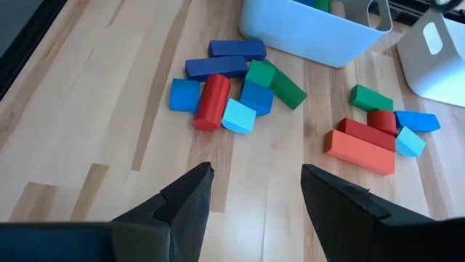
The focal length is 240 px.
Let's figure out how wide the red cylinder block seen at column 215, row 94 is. 2.8 cm.
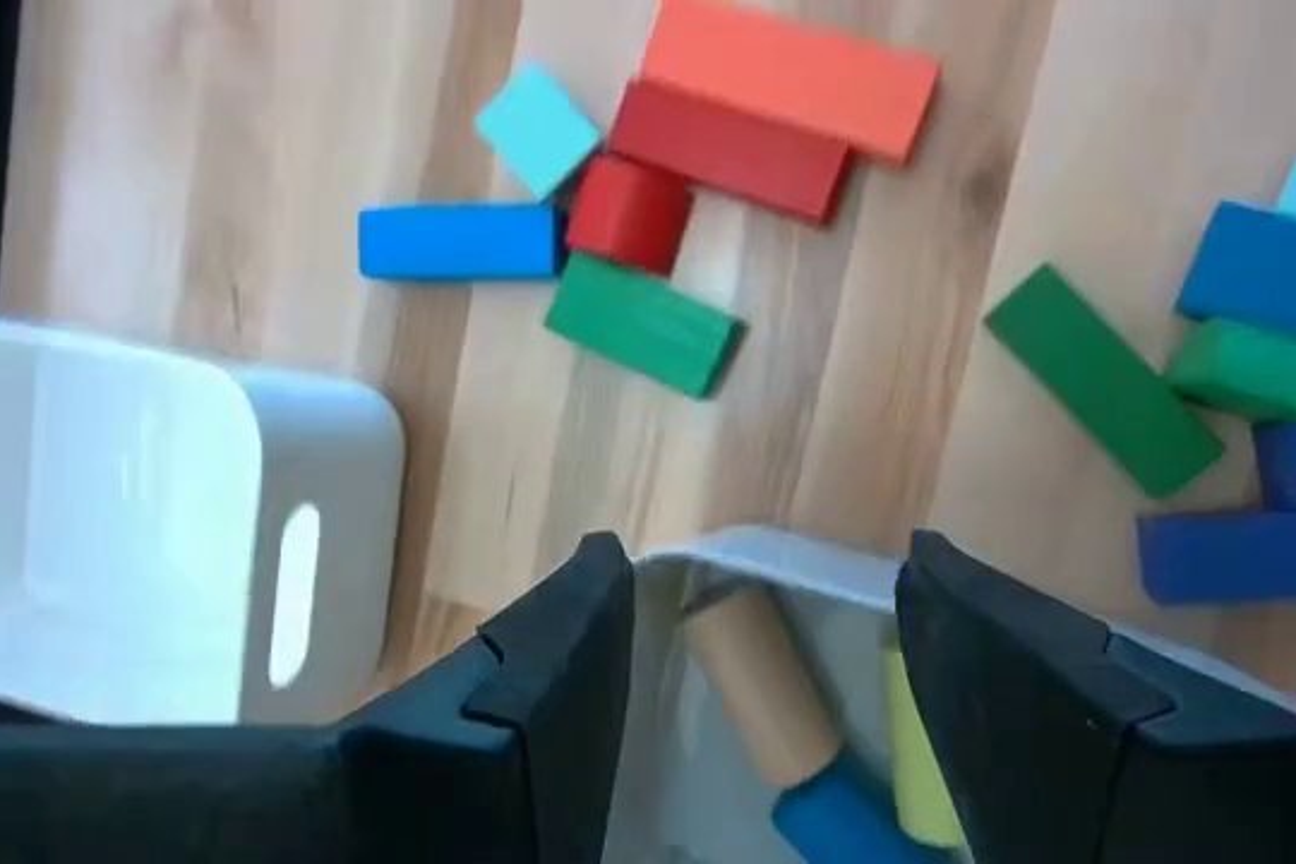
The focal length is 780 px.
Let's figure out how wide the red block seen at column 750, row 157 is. 2.4 cm.
